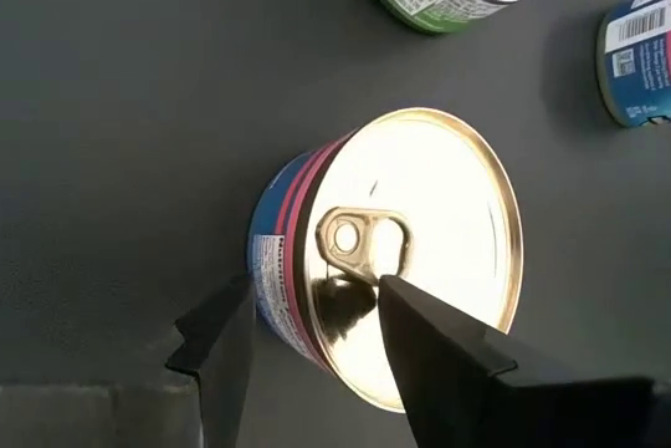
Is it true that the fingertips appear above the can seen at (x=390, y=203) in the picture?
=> nope
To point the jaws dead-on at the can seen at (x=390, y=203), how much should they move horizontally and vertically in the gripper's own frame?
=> 2.0cm to the right; 2.4cm up
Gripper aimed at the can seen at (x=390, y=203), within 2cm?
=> nope
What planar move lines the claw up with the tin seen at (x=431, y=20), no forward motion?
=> 5.0cm to the right; 7.9cm up
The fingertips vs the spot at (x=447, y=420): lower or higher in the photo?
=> higher
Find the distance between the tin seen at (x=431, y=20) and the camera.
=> 16.0cm
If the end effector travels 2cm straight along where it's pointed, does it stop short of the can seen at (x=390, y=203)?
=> nope
